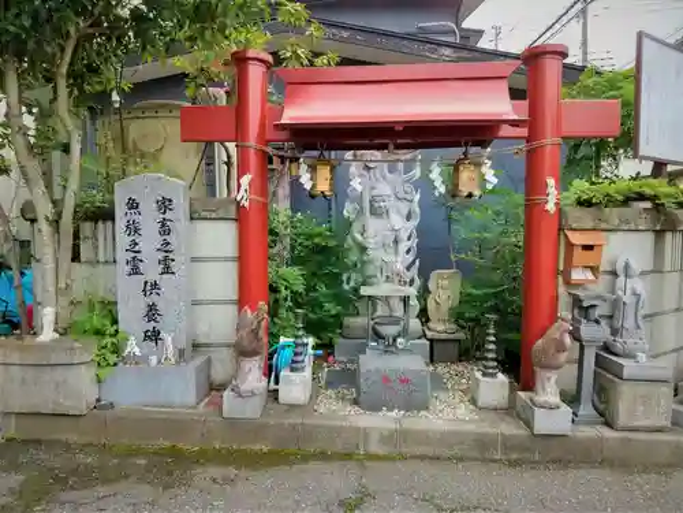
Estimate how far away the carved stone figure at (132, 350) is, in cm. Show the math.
Edge pixels: (134, 337), (126, 364)
Actual span ≈ 32.4 cm
Span in pixels = √((134 − 126)² + (364 − 337)²) = 28 px
Focal length ≈ 490 px
Distance = focal length × actual span / span in pixels = 490 × 32.4 / 28 = 567.0 cm
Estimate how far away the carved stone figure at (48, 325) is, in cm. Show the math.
Edge pixels: (51, 306), (46, 341)
Actual span ≈ 39.1 cm
Span in pixels = √((51 − 46)² + (341 − 306)²) = 35 px
Distance = focal length × actual span / span in pixels = 490 × 39.1 / 35 = 547.4 cm
